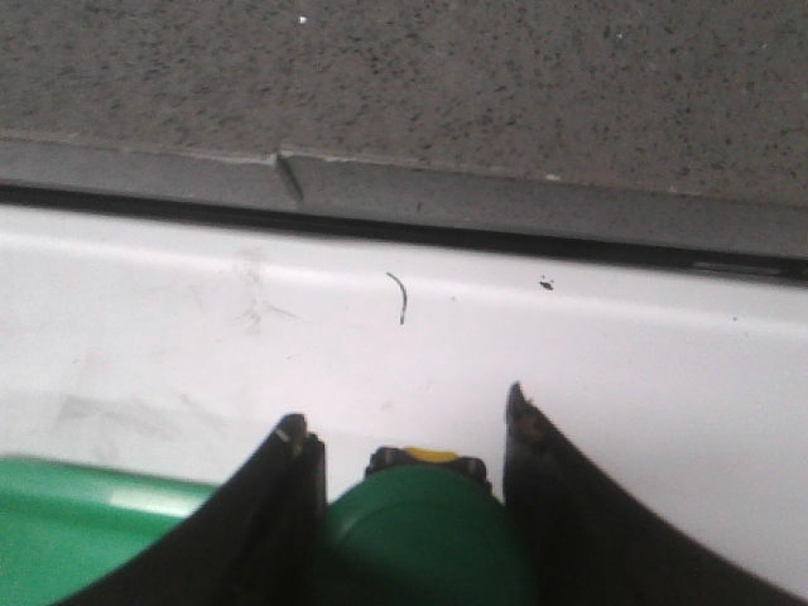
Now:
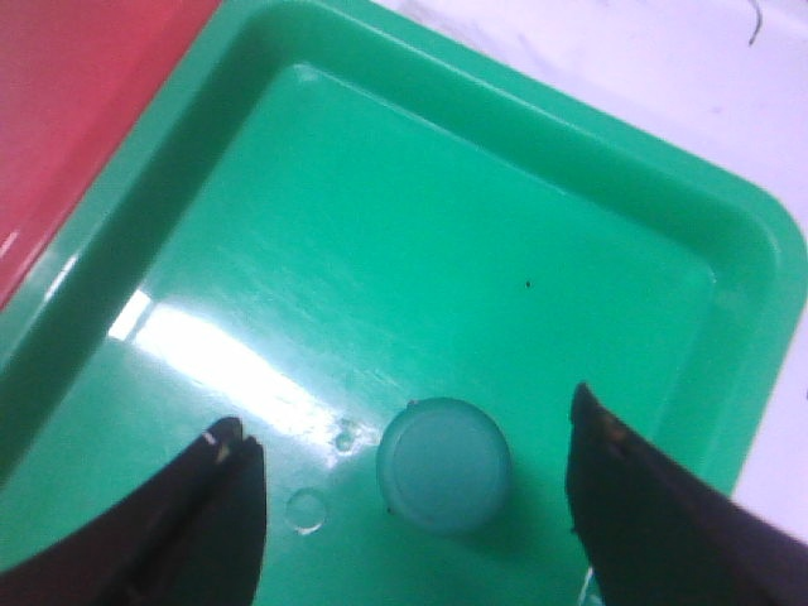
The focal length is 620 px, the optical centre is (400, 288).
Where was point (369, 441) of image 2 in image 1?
out of view
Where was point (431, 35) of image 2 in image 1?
[62, 479]
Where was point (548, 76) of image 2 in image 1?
[220, 431]
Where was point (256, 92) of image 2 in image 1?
out of view
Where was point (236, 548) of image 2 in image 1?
on the gripper
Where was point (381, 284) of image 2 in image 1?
out of view
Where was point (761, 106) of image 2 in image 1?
[432, 385]
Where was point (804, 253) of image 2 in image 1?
hidden
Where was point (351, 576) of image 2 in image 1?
out of view
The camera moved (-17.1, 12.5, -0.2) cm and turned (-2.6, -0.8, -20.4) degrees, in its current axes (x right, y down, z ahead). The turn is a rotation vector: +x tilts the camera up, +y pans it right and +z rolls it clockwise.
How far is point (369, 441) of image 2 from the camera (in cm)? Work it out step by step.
Same point in image 1: out of view, so can't triangulate
Estimated depth ≈ 25.2 cm
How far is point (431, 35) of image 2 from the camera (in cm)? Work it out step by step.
Same point in image 1: (62, 479)
Lens distortion: small
With the camera's turn undone = (62, 479) rotated by (2.6, 0.8, 20.4) degrees = (36, 322)
Parallax in x = 36 − 431 = -395 px
Pixels from centre = 36 − 400 = -364 px
Depth = (focal length × move right − pixels from centre × move ahead) ÷ parallax = (620 × (-17.1) − (-364) × (-0.2)) ÷ (-395) = (-10602 − 72.8) ÷ (-395) = -10674.8 ÷ (-395) = 27.0 cm
